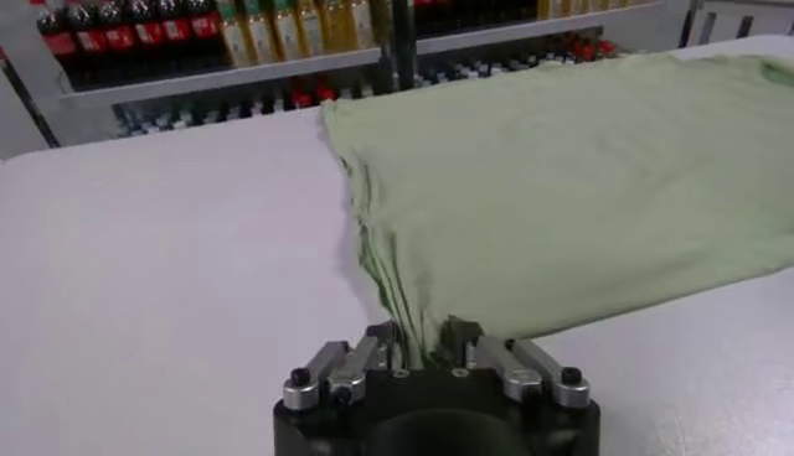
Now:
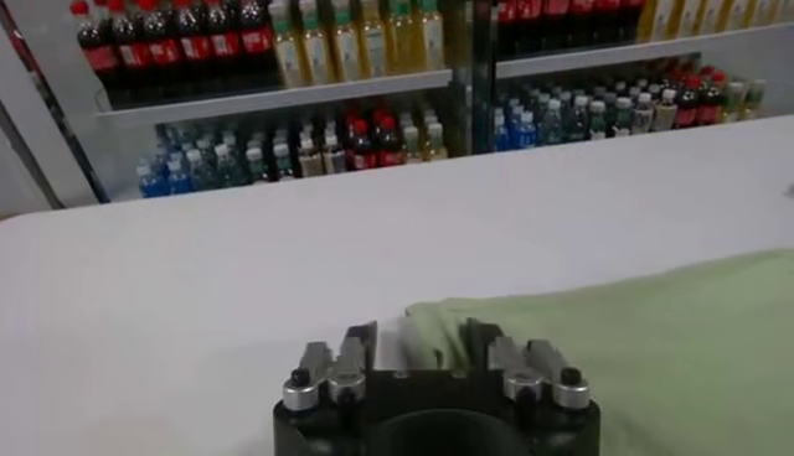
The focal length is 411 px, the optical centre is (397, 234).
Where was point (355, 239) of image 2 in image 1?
[276, 148]
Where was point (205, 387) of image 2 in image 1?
[180, 216]
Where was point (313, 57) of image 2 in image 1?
[257, 39]
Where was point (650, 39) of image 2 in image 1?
[548, 16]
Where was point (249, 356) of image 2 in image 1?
[206, 202]
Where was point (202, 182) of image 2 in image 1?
hidden
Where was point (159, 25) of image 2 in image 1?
[114, 13]
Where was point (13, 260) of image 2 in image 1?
[35, 176]
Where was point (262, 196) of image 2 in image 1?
[212, 131]
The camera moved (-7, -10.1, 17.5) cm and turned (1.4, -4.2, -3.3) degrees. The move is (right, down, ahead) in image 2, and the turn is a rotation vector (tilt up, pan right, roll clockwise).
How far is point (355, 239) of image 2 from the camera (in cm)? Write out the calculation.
Same point in image 1: (276, 148)
Lens distortion: small
Corrected for the turn = (276, 148) rotated by (-1.4, 4.2, 3.3) degrees = (313, 154)
Parallax in y = 154 − 239 = -85 px
Pixels from centre = 154 − 234 = -80 px
Depth = (focal length × move down − pixels from centre × move ahead) / parallax = (411 × (-10.1) − (-80) × 17.5) / (-85) = (-4151.1 − (-1400)) / (-85) = -2751.1 / (-85) = 32.4 cm
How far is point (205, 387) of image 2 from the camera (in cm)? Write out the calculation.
Same point in image 1: (180, 216)
Lens distortion: small
Corrected for the turn = (180, 216) rotated by (-1.4, 4.2, 3.3) degrees = (218, 215)
Parallax in y = 215 − 387 = -172 px
Pixels from centre = 215 − 234 = -19 px
Depth = (focal length × move down − pixels from centre × move ahead) / parallax = (411 × (-10.1) − (-19) × 17.5) / (-172) = (-4151.1 − (-332.5)) / (-172) = -3818.6 / (-172) = 22.2 cm
